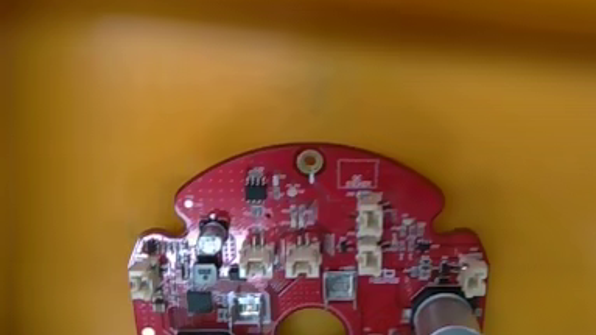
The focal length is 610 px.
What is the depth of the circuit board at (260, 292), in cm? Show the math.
Physical span ~ 8.7 cm
Endpoints: (131, 292), (486, 292)
Span in the image = 486 - 131 = 355 px
Depth = focal length * physical span / span in the image = 610 * 8.7 / 355 = 14.9 cm
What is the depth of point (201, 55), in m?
0.153
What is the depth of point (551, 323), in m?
0.172
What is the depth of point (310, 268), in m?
0.148
